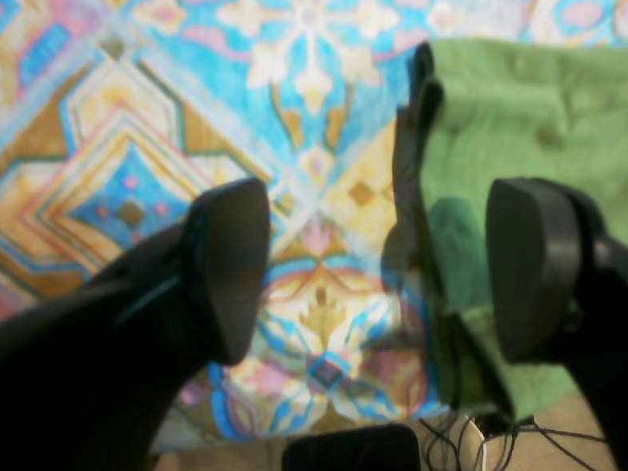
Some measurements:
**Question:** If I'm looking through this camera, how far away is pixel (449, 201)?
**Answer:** Somewhere near 14.6cm.

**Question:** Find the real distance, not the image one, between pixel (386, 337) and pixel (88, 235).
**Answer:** 10.7cm or so.

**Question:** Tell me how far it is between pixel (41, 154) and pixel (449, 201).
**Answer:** Best guess: 13.4cm.

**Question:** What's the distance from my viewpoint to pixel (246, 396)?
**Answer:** 16.2cm.

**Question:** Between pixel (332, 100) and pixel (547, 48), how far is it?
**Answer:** Roughly 7.8cm.

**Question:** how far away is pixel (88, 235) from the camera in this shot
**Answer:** 15.9cm, roughly.

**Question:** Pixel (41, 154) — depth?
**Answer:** 15.7cm or so.

